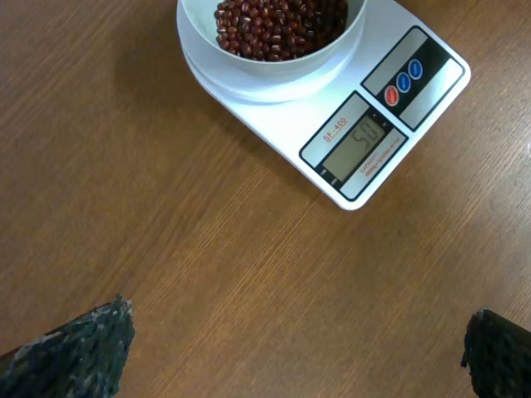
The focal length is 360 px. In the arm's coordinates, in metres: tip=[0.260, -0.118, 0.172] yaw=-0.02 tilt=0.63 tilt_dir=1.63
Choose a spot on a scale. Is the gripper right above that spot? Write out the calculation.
Scale: at (364, 106)
Where the gripper would land: (316, 284)
Gap right in the picture ≈ 0.036 m
Gap up in the picture ≈ 0.136 m
Picture right, in the arm's axes = (cos(yaw), sin(yaw)) = (cos(-0.02), sin(-0.02)) = (1.000, -0.020)
Picture up, in the arm's axes = (-sin(yaw), cos(yaw)) = (0.020, 1.000)
Move = gap right · picture right + gap up · picture up = 0.036 · (1.000, -0.020) + 0.136 · (0.020, 1.000) = (0.039, 0.135) m
Goal = tip + move = (0.260, -0.118) + (0.039, 0.135) = (0.299, 0.017) m
Length of the move = √(0.039² + 0.135²) = 0.141 m
Lined up (within 0.02 m)? 0.141 ≥ 0.02, so no
